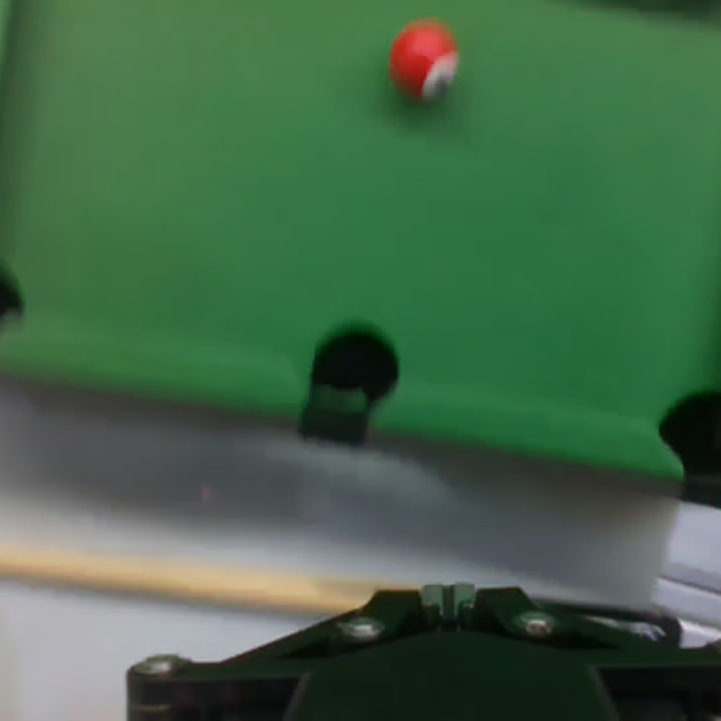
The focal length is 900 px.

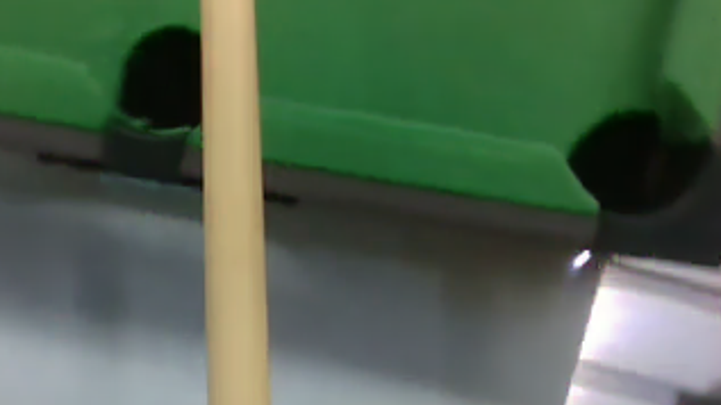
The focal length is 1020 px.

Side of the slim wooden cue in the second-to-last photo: left.
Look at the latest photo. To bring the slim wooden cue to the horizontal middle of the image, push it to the right.
